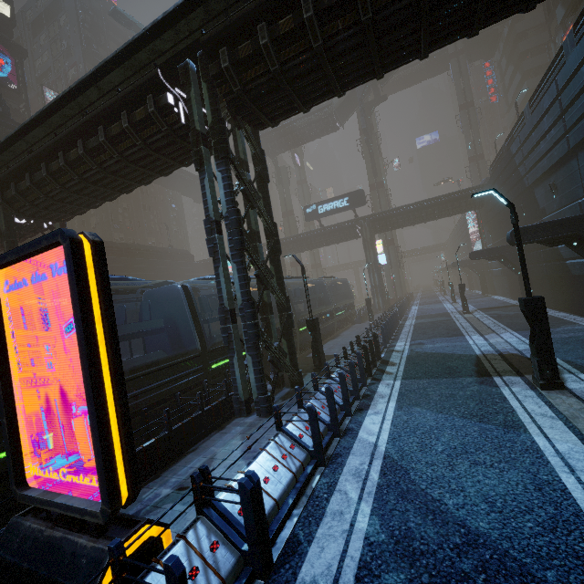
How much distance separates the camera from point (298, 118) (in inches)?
1710

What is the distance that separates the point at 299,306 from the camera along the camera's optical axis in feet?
120

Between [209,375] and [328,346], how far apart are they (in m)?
10.6

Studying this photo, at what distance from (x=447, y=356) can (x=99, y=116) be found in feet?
55.4

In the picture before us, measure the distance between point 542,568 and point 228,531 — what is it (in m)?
3.80

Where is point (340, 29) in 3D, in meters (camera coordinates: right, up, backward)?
(1.31, 7.02, -7.81)

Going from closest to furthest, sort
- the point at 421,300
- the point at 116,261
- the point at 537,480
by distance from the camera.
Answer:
the point at 537,480 → the point at 116,261 → the point at 421,300

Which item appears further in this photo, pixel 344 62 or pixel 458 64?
pixel 458 64

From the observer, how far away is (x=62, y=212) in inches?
617

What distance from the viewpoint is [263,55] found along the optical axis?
8.79 metres

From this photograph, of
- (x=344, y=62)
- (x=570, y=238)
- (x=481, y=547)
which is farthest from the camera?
(x=570, y=238)

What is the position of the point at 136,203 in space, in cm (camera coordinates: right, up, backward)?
(-2682, 1534, -5034)

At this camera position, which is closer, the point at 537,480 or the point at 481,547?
the point at 481,547

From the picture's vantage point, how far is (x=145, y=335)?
9.73 meters

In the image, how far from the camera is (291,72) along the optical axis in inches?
341

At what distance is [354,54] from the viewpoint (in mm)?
8328

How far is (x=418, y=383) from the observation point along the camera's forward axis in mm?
9930

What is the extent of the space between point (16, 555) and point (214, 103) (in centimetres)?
1119

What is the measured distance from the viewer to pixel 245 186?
10.2 m

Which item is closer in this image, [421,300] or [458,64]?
[421,300]

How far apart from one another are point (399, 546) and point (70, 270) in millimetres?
5593

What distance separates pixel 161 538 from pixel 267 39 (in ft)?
36.4

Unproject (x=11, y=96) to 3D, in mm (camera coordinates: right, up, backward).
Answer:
(-36065, 25158, -37531)
